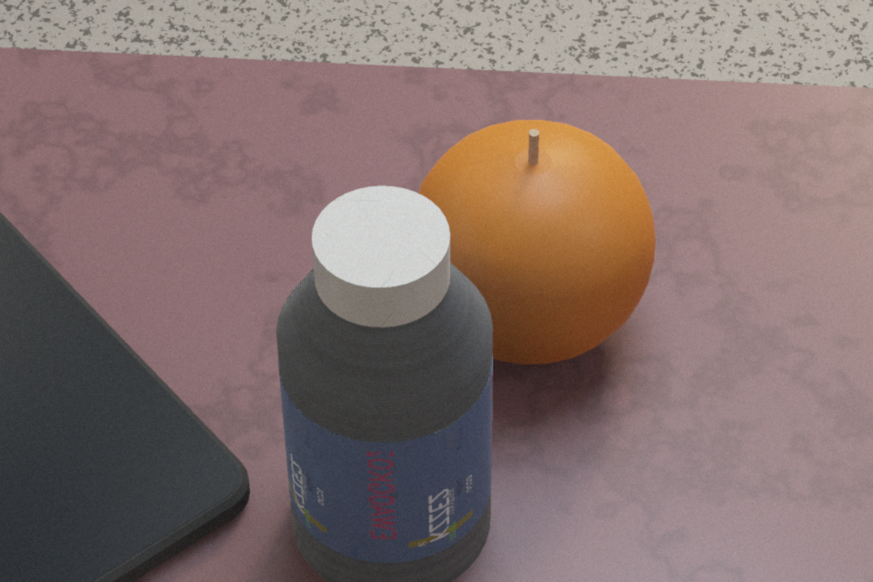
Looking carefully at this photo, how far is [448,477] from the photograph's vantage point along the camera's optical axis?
60.4cm

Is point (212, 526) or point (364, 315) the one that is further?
point (212, 526)

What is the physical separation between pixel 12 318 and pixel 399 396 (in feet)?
0.479

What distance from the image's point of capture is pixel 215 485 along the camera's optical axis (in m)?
0.645

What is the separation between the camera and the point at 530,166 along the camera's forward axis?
2.122ft

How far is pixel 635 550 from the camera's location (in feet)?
2.104

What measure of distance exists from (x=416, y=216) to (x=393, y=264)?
0.015 meters

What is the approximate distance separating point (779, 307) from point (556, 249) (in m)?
0.082

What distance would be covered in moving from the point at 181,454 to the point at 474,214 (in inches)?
3.69

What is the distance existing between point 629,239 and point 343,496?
0.101 meters

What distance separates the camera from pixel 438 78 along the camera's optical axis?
751 millimetres

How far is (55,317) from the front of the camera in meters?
0.682

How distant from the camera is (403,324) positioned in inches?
22.53

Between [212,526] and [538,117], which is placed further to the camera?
[538,117]

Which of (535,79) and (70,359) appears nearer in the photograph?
(70,359)

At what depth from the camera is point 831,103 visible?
0.743 metres

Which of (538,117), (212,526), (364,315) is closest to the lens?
(364,315)

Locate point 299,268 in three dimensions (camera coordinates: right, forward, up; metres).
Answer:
(-0.037, 0.703, 0.006)

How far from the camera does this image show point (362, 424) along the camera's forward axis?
58.3cm

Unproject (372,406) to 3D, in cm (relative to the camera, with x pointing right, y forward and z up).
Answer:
(-1.4, 57.9, -2.5)

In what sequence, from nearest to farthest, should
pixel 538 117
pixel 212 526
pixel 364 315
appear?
1. pixel 364 315
2. pixel 212 526
3. pixel 538 117

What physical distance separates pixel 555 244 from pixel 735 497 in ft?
0.256

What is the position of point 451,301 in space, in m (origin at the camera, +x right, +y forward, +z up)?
(0.003, 0.581, -0.002)
